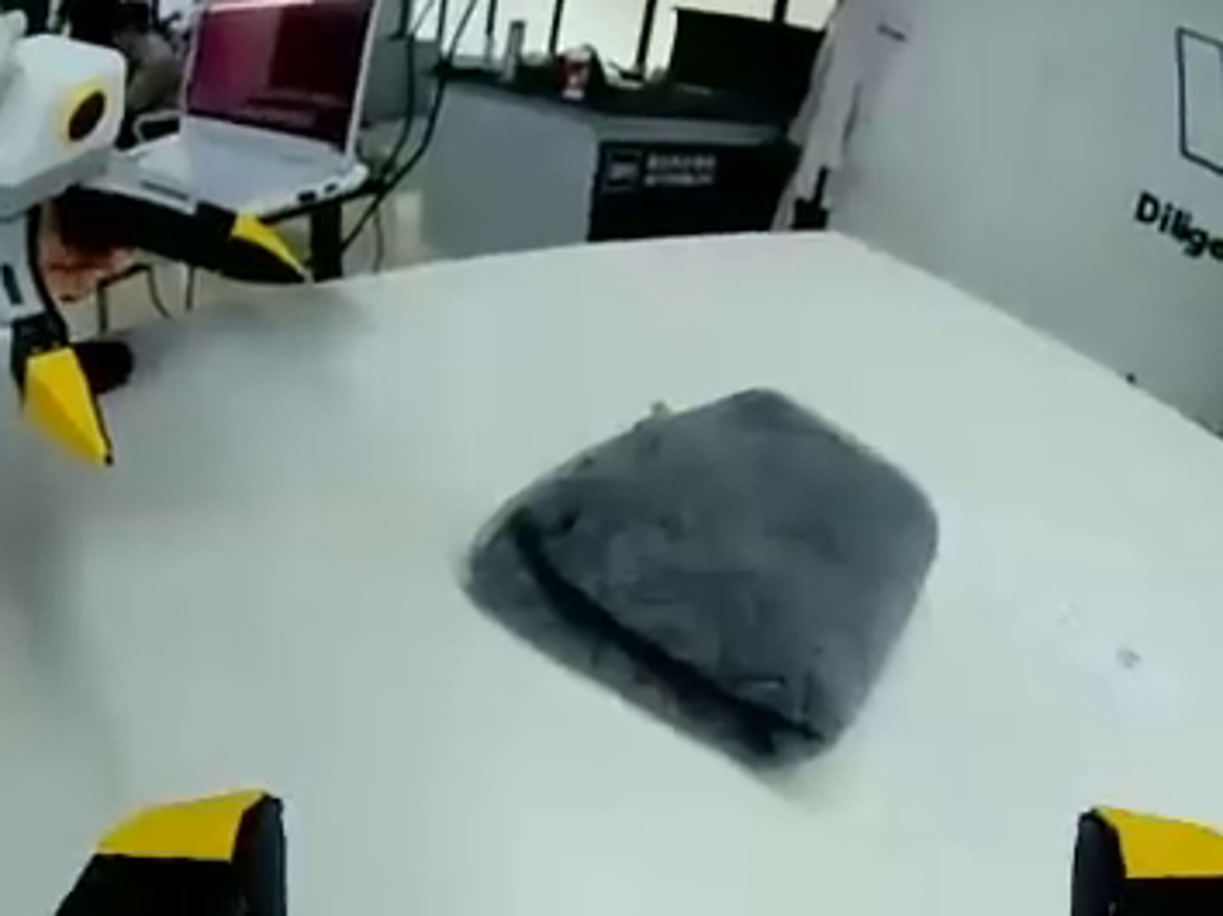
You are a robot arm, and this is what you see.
Give me the width of the grey towel located at <727, 561>, please.
0.171 metres
